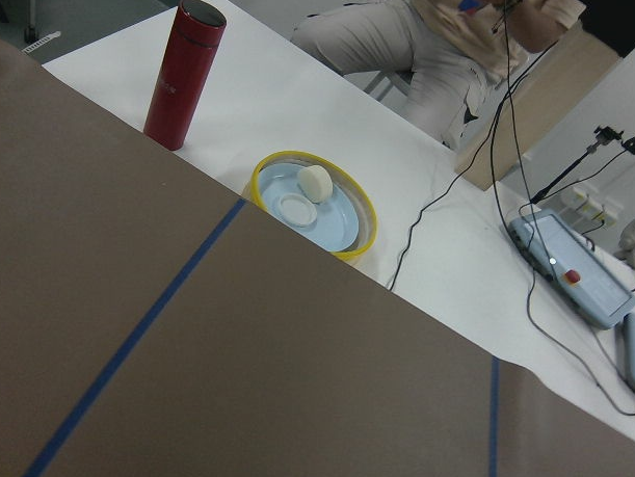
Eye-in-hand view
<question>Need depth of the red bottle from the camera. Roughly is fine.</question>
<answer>approx. 664 mm</answer>
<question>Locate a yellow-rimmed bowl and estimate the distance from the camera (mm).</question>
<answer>(345, 246), 760 mm</answer>
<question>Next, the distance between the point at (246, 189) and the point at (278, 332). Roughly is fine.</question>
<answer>approx. 291 mm</answer>
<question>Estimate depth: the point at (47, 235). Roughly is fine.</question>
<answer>approx. 475 mm</answer>
